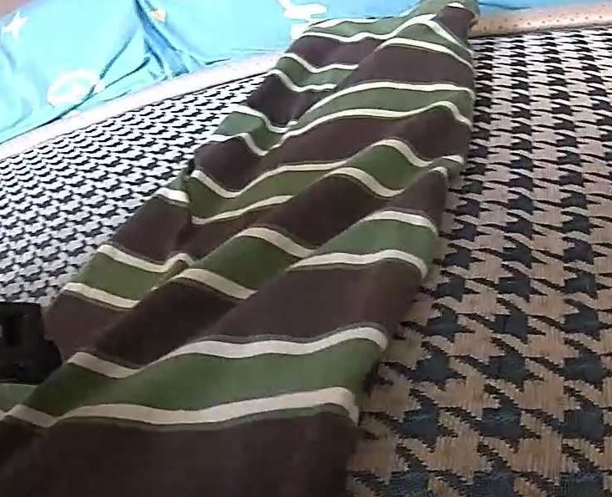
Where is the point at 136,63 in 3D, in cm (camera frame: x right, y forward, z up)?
(-18.4, 66.6, 21.5)

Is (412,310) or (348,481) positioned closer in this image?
(348,481)

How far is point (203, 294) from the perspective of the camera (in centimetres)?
25.6

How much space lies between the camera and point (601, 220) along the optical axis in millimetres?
245

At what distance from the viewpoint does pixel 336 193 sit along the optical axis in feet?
0.956

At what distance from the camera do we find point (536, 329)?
0.200 meters

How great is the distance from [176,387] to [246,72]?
1.502ft

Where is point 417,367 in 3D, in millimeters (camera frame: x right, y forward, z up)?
(37, 199, -38)

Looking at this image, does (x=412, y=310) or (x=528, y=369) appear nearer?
(x=528, y=369)

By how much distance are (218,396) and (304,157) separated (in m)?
0.177

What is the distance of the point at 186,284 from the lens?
26.0 centimetres

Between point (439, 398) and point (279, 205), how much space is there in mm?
139

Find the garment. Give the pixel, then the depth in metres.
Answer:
(266, 314), 0.231 metres

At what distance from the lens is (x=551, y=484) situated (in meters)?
0.149

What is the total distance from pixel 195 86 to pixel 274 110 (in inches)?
9.60

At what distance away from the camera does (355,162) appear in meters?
0.308

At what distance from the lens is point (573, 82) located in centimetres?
38.1

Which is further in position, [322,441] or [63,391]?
[63,391]
